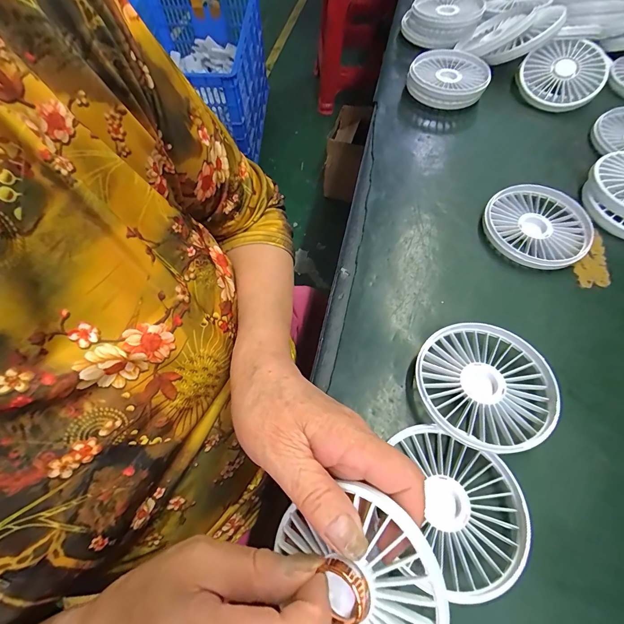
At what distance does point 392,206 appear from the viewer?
0.318 m

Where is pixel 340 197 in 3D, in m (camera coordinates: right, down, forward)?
(0.107, -0.429, 1.218)

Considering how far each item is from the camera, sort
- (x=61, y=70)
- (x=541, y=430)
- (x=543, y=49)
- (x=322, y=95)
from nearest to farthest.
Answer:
(x=61, y=70), (x=541, y=430), (x=543, y=49), (x=322, y=95)

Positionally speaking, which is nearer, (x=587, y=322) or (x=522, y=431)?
(x=522, y=431)

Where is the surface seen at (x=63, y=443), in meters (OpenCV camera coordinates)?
(-0.126, 0.067, 0.165)

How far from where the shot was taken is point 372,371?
0.245 m

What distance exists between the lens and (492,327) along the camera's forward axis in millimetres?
241

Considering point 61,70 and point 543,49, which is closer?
point 61,70

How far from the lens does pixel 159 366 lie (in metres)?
0.190

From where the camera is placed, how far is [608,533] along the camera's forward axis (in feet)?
0.658

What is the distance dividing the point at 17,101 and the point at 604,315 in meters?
0.391

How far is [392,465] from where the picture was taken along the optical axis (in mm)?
161

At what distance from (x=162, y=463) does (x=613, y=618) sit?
27.6 centimetres

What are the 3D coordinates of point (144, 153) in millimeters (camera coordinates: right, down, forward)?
(-91, -86, 176)

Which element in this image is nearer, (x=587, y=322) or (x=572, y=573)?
(x=572, y=573)

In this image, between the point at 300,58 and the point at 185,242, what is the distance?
1.528 m

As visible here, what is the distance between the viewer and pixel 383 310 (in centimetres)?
27.0

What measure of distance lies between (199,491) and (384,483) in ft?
0.534

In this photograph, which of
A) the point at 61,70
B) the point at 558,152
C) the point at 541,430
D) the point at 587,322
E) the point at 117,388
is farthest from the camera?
the point at 558,152

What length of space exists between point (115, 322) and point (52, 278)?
0.034 m

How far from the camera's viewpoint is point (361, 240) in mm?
302

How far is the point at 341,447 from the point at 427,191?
0.894 ft

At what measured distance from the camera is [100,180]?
0.158 metres
